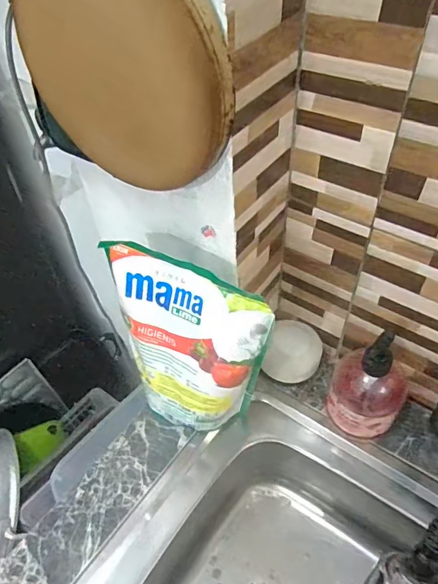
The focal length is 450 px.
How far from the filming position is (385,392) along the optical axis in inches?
20.67

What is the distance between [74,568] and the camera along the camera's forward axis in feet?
1.579

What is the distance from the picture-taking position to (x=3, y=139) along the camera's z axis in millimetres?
850

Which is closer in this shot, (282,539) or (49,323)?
(282,539)

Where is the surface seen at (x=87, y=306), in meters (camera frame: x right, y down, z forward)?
(-0.320, 0.036, 1.067)

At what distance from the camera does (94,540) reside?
49.9 centimetres

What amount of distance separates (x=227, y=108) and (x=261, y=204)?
5.53 inches

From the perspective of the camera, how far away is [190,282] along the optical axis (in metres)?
0.453

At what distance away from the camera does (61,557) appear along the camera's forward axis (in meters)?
0.488

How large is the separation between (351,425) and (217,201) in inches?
12.68

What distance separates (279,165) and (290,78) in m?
0.082

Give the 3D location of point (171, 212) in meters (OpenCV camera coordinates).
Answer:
(-0.052, -0.086, 0.488)

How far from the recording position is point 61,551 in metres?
0.492

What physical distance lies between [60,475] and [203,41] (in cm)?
60.6

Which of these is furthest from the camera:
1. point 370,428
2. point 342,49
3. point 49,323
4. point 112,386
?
point 112,386

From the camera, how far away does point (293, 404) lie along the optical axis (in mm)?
608

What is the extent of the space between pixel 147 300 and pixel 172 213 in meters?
0.100

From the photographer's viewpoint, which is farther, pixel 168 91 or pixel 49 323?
pixel 49 323

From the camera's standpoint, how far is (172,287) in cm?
47.0

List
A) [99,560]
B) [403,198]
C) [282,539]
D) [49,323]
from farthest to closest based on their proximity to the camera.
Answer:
[49,323] > [282,539] > [99,560] > [403,198]

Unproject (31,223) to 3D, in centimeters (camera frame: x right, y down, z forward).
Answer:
(-40.0, -14.5, 93.8)

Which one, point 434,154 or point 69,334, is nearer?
point 434,154

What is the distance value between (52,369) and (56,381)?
30 millimetres
